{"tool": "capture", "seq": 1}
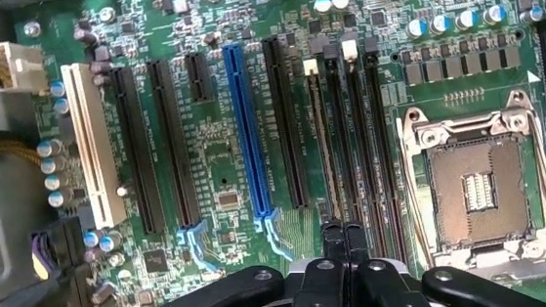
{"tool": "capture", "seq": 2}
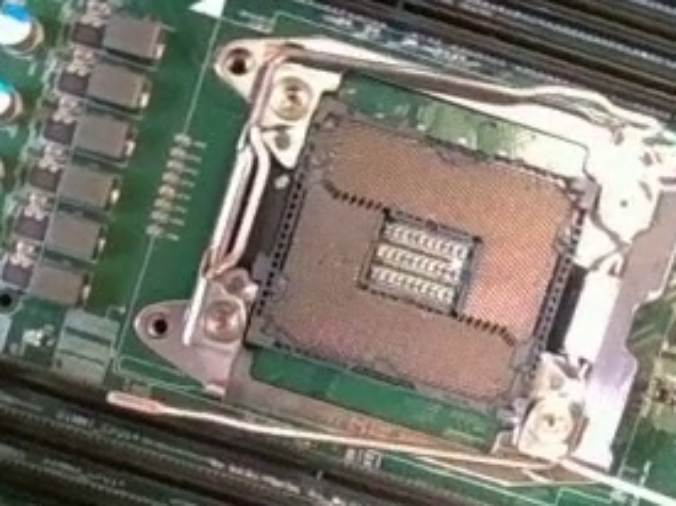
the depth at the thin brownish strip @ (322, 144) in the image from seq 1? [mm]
About 204 millimeters.
